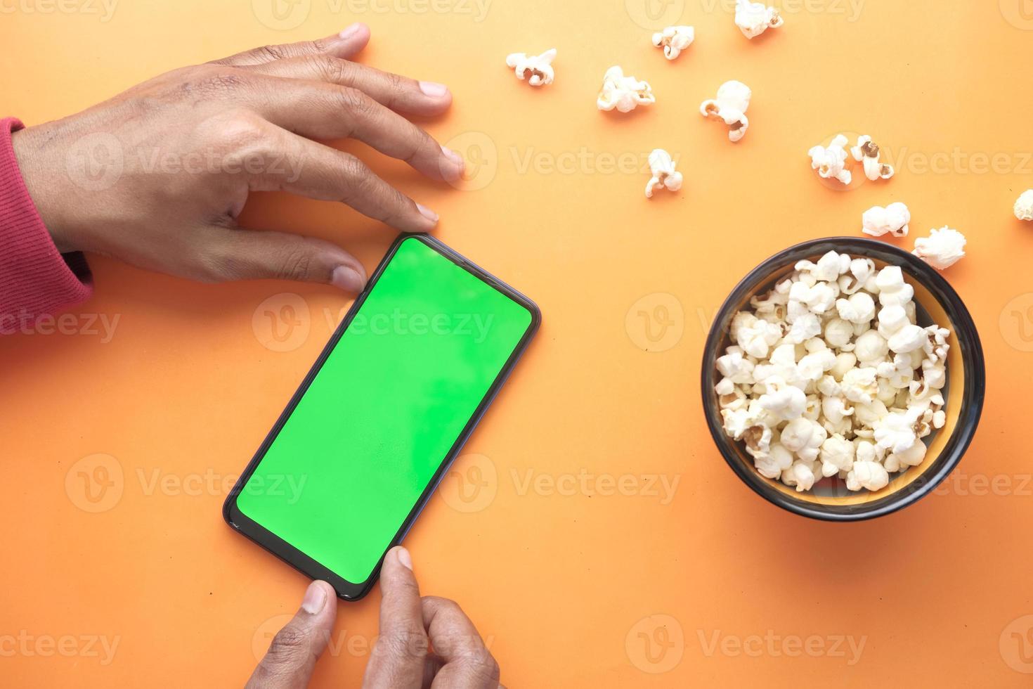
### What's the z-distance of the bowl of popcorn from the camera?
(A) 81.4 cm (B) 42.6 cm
(B) 42.6 cm

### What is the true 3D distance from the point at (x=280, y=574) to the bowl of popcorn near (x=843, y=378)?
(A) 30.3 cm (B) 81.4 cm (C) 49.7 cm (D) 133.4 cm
(A) 30.3 cm

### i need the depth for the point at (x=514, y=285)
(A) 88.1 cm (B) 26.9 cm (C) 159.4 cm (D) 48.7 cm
(D) 48.7 cm

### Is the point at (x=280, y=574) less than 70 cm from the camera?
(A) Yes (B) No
(A) Yes

